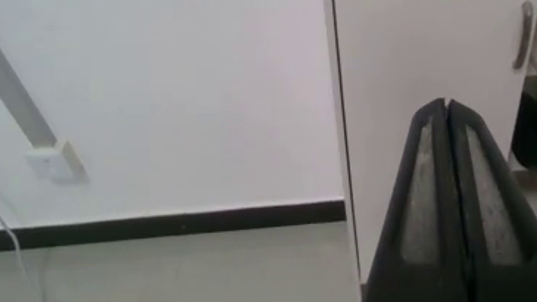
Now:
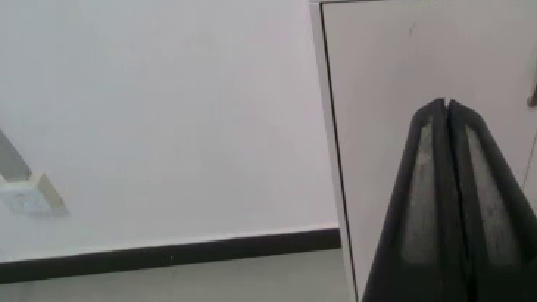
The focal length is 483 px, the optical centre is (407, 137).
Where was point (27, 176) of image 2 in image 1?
[52, 142]
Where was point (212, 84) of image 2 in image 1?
[227, 57]
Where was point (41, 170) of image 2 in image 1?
[65, 137]
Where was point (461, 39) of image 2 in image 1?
[453, 4]
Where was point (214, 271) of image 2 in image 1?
[223, 240]
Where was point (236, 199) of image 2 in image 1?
[246, 170]
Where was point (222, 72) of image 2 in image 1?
[237, 46]
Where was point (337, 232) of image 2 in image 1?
[342, 205]
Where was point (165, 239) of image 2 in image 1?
[178, 208]
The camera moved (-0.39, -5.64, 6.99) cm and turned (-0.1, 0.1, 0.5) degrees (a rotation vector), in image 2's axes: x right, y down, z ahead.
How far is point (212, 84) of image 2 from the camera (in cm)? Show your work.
Match in image 1: (227, 57)
Lens distortion: small
Corrected for the turn = (227, 57) rotated by (0.1, -0.1, -0.5) degrees = (225, 58)
Shift in y = 58 - 84 = -26 px
Pixels from centre = 58 - 137 = -79 px
Depth = (focal length * move down - pixels from centre * move ahead) / shift = (483 * (-5.64) - (-79) * 6.99) / (-26) = (-2724.12 - (-552.21)) / (-26) = -2171.91 / (-26) = 83.5 cm
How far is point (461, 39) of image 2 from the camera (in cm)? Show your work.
Match in image 1: (453, 4)
Lens distortion: small
Corrected for the turn = (453, 4) rotated by (0.1, -0.1, -0.5) degrees = (451, 3)
Shift in y = 3 - 39 = -36 px
Pixels from centre = 3 - 137 = -134 px
Depth = (focal length * move down - pixels from centre * move ahead) / shift = (483 * (-5.64) - (-134) * 6.99) / (-36) = (-2724.12 - (-936.66)) / (-36) = -1787.46 / (-36) = 49.7 cm
